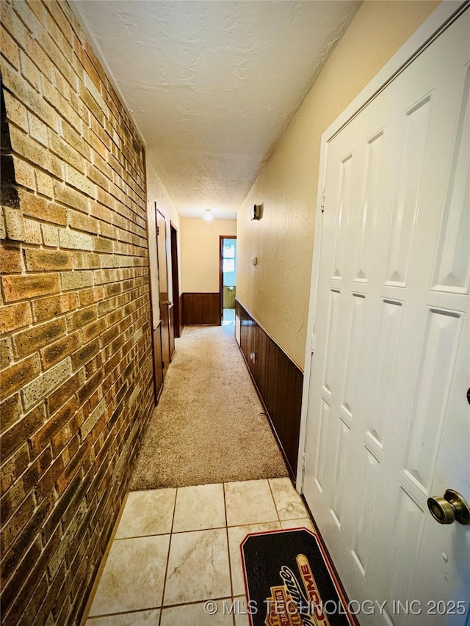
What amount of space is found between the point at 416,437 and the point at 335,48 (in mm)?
1593

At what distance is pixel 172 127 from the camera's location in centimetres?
172

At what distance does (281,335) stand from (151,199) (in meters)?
1.89

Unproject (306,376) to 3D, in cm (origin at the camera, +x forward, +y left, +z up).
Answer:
(134, -42, -37)

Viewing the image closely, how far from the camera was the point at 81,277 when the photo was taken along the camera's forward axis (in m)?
0.99

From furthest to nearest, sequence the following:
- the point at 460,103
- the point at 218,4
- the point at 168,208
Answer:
the point at 168,208 → the point at 218,4 → the point at 460,103

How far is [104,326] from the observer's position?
3.95 feet

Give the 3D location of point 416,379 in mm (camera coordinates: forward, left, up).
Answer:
(668, -526, -192)

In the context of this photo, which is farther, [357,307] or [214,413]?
[214,413]

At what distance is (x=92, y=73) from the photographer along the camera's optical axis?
107 cm

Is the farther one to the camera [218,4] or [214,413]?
[214,413]

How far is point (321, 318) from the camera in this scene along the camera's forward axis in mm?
1195

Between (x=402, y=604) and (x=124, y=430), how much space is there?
1.45 metres

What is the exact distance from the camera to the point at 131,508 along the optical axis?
4.66 feet

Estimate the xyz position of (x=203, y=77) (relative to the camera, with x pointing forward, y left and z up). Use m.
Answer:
(1.22, 0.17, 1.25)

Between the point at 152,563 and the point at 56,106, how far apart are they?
202cm

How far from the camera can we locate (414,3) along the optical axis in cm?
66

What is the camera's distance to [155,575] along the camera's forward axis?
1.11m

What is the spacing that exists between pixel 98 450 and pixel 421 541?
1.27 m

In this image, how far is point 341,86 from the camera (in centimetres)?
102

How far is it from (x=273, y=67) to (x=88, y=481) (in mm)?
2146

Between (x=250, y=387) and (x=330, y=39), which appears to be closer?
(x=330, y=39)

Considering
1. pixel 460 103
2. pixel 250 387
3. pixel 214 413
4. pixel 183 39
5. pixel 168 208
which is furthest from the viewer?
pixel 168 208
